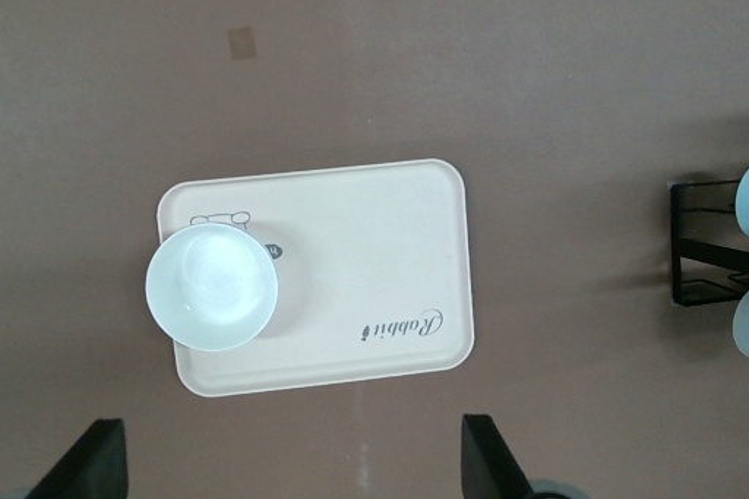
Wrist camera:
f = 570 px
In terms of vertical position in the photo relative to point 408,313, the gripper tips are further down.
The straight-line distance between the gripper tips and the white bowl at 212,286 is 40.7 cm.
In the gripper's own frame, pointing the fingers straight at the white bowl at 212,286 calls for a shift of 10.8 cm to the left and 4.4 cm down.
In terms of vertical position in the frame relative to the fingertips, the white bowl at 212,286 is further up.
